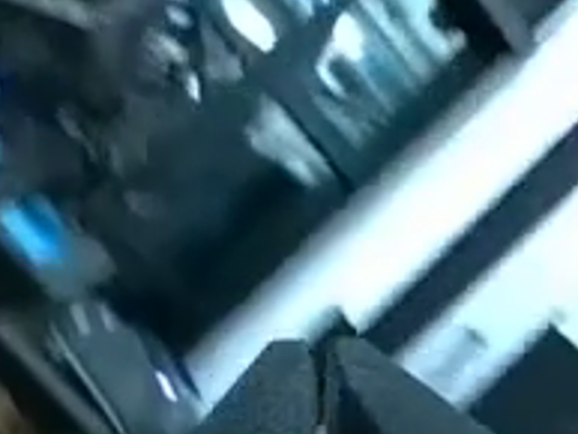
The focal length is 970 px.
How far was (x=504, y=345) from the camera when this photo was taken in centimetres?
325.9

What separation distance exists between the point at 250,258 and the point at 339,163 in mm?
464

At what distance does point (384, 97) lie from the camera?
335.6 centimetres

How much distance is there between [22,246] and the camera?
1.180 metres

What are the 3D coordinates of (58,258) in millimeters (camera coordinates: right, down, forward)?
(-310, 55, 1276)

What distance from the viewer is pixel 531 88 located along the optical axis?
3339 mm

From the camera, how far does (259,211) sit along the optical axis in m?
3.427

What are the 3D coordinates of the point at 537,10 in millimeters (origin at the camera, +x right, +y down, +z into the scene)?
(816, -688, 3269)

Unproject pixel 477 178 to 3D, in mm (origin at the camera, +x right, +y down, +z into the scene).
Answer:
(633, -134, 3352)

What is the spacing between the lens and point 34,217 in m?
1.270

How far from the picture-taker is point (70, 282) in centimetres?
127.8

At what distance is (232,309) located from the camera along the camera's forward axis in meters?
3.464

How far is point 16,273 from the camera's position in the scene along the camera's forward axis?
1178mm
